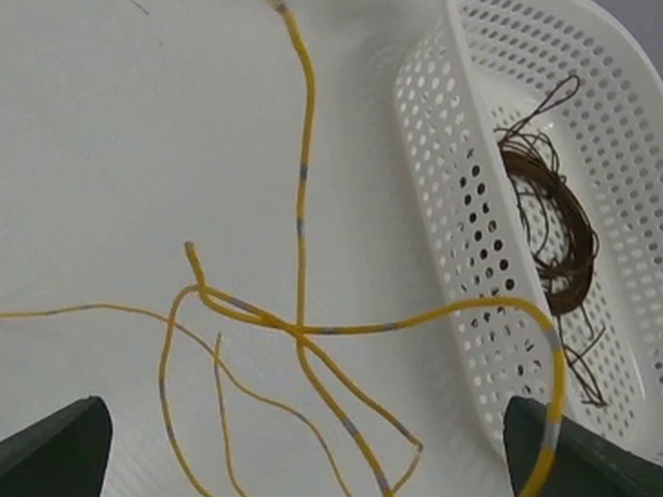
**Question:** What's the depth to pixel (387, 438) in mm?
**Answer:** 378

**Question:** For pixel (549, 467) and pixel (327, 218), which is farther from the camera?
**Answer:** pixel (327, 218)

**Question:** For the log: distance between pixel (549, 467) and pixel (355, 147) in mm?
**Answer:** 359

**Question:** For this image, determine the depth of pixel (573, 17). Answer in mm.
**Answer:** 546

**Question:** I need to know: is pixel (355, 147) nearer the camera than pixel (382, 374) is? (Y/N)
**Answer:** N

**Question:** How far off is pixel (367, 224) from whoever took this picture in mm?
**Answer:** 441

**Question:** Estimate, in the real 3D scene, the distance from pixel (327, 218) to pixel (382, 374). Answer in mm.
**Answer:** 97

